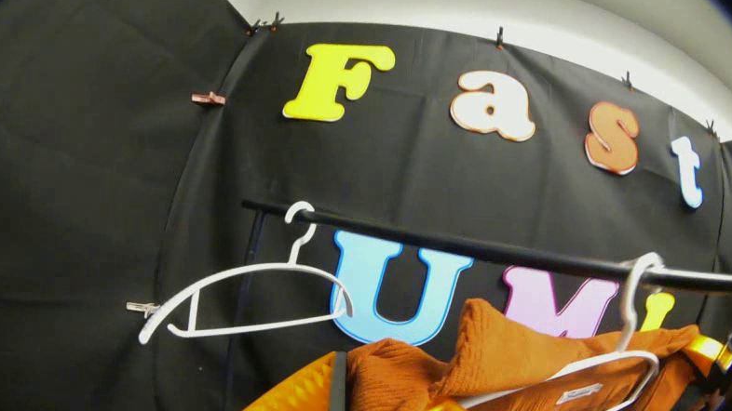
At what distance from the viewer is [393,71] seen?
0.782 metres

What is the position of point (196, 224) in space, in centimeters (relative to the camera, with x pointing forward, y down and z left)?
(77.7, 6.1, 49.8)

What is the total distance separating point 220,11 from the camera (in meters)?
0.737

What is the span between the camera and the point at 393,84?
2.524 ft

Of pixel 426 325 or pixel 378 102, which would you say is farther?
pixel 378 102

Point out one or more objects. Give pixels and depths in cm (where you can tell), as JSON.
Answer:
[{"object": "orange sweater", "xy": [502, 359]}, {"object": "empty white hanger", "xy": [241, 298]}, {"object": "black cloth wall", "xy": [64, 247]}, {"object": "black rail", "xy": [502, 252], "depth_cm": 22.5}]

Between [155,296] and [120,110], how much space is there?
634mm

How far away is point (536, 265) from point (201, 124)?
97.2cm

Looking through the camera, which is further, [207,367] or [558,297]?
[207,367]

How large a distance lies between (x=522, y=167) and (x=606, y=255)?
0.352m

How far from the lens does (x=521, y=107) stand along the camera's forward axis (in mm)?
697

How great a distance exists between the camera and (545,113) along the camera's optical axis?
67.9cm

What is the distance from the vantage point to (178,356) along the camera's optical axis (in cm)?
68.8

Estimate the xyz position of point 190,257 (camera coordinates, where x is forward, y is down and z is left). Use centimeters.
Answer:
(75.9, 17.1, 51.8)

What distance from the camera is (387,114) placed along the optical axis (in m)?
0.748

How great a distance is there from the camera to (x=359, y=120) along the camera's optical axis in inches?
29.77

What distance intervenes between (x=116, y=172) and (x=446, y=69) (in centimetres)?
95.3

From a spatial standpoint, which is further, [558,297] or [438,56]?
[438,56]
